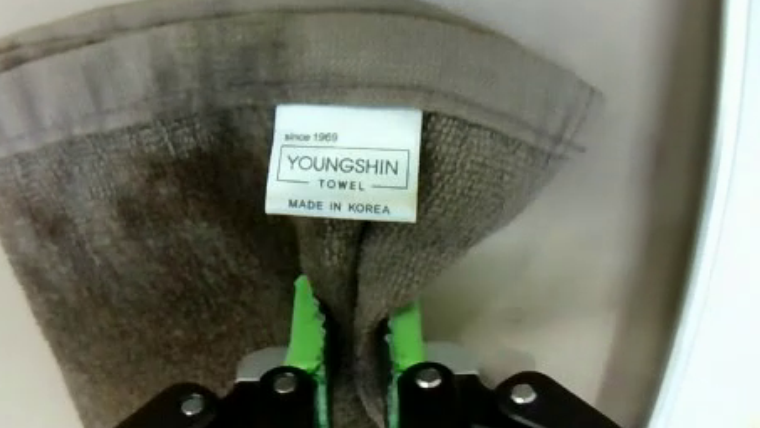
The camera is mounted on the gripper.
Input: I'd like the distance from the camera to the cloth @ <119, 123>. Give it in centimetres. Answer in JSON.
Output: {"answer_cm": 13.3}
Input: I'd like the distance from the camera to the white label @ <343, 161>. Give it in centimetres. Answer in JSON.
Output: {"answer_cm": 12.9}
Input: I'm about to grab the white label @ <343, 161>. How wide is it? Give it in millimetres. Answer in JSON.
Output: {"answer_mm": 31}
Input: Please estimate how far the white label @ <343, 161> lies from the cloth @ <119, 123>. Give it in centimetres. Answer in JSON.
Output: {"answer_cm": 5.1}
